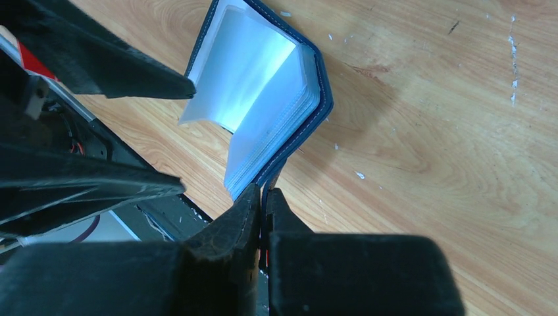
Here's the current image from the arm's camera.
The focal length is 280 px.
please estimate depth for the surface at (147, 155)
33.6 cm

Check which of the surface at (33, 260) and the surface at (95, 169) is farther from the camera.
the surface at (95, 169)

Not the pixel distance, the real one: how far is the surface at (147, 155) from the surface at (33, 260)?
32.9 cm

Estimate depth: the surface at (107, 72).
15.5 cm

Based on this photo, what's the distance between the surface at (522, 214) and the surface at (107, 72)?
24.4 cm

